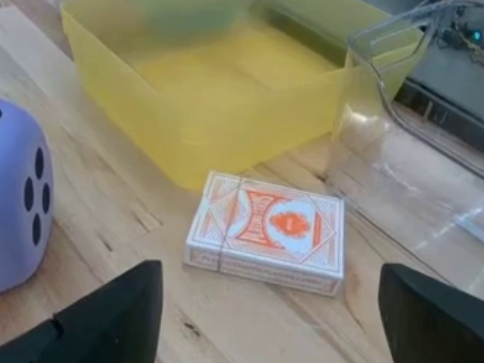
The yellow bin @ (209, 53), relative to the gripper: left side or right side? left
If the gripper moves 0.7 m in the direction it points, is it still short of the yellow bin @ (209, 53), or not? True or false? false
